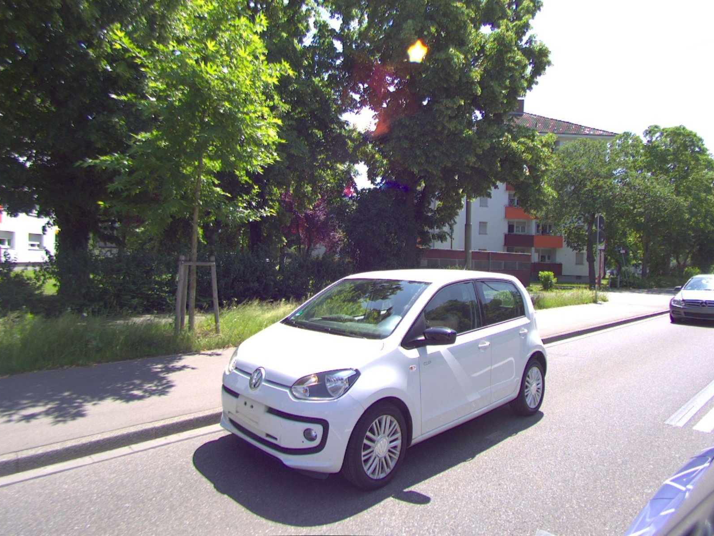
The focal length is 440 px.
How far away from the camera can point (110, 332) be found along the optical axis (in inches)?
238

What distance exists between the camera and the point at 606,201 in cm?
2979

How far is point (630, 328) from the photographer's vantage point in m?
12.1

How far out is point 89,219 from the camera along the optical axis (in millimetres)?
11936

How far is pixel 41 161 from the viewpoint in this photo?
11617 mm

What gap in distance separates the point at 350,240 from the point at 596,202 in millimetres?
21044

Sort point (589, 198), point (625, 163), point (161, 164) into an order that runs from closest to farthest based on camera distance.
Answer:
1. point (161, 164)
2. point (589, 198)
3. point (625, 163)

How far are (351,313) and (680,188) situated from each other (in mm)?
41500

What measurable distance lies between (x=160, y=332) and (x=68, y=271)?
14.5 feet

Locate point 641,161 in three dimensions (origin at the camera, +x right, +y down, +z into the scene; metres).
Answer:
(20.68, -7.50, 34.03)

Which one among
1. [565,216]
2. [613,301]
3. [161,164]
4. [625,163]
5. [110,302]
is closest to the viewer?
[161,164]

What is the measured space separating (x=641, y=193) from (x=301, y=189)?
2391cm

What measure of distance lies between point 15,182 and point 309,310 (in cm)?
877

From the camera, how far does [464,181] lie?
62.5ft

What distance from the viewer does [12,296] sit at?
8308mm

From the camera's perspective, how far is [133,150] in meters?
6.31

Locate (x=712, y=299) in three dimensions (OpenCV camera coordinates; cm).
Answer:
(1003, 83, 1336)

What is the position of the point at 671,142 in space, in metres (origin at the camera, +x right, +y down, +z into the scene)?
(23.50, -9.09, 35.02)

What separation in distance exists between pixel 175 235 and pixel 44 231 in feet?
20.7

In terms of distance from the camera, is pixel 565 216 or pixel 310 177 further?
pixel 565 216

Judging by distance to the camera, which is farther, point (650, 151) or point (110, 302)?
point (650, 151)

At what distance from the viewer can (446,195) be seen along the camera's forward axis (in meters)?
20.2

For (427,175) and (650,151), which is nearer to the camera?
(427,175)
